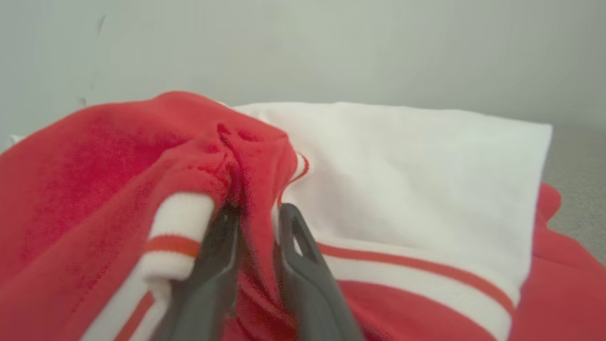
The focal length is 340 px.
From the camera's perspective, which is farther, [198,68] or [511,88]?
[511,88]

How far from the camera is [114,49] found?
334 mm

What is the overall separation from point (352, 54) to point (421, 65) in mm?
93

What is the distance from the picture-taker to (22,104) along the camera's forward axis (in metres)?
0.34

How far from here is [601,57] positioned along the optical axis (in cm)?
47.4

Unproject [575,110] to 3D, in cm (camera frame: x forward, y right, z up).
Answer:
(53.4, 41.0, 8.9)

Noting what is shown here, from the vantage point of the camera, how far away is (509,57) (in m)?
0.45

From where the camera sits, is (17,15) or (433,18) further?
(433,18)

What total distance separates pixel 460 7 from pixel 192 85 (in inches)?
12.12

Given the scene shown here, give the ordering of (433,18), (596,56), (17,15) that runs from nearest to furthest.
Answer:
(17,15), (433,18), (596,56)

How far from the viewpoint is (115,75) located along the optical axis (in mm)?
351

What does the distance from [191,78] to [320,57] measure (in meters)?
0.15

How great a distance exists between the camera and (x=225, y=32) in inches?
13.84

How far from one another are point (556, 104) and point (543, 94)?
37 millimetres

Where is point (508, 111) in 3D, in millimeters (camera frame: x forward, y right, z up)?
(506, 293, 83)

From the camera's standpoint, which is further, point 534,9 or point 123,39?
point 534,9

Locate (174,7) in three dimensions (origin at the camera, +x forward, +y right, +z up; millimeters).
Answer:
(325, -126, 158)

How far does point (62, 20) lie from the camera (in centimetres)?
30.5

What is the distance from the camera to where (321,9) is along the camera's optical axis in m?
0.36

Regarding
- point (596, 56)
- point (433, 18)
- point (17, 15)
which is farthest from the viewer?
point (596, 56)

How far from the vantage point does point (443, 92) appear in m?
0.46

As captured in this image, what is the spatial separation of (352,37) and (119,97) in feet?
0.89

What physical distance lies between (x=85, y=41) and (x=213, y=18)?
0.13 m
